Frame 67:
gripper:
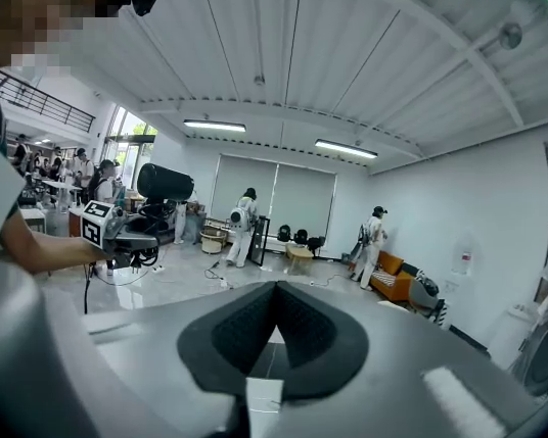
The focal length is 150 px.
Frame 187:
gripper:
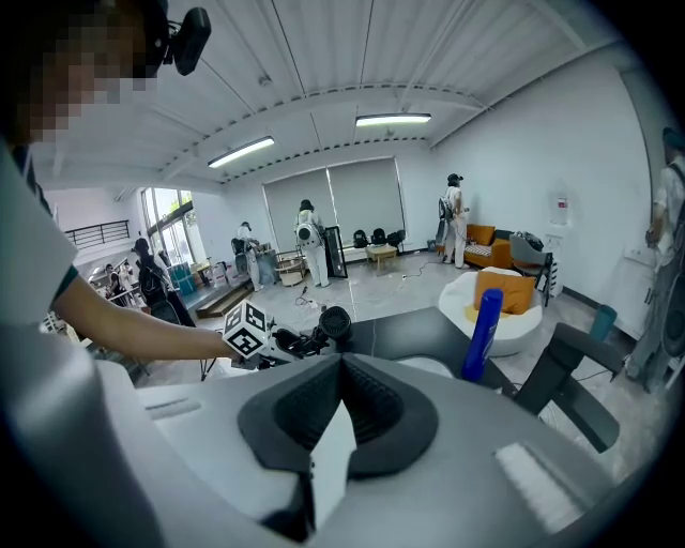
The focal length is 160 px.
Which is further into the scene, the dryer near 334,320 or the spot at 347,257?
The spot at 347,257
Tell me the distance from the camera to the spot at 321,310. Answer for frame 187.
7 feet
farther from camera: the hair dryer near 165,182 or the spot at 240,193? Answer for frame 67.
The spot at 240,193
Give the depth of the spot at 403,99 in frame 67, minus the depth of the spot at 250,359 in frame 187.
3 feet
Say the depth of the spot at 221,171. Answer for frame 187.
10 feet
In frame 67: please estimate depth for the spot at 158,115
8 feet
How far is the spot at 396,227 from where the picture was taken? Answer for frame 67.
10 feet
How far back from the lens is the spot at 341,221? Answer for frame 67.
14 feet
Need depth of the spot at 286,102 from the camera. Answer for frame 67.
6 feet
